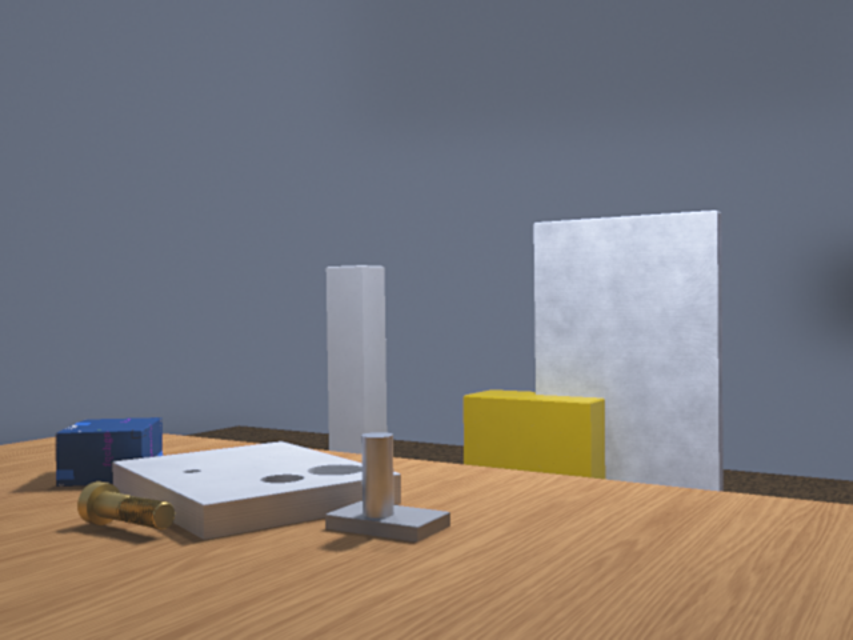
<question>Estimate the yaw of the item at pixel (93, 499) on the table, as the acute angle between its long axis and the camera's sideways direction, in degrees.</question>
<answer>~34°.</answer>
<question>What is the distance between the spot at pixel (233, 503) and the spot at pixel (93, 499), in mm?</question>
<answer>~113mm.</answer>
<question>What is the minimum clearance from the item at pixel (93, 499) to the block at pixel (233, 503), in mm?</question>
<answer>~11mm.</answer>
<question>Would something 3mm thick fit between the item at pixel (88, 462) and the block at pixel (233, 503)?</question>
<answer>Yes.</answer>
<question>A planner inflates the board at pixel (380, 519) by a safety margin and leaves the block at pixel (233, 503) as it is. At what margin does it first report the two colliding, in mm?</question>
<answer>~10mm.</answer>
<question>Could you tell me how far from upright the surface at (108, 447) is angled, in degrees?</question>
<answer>~0°.</answer>
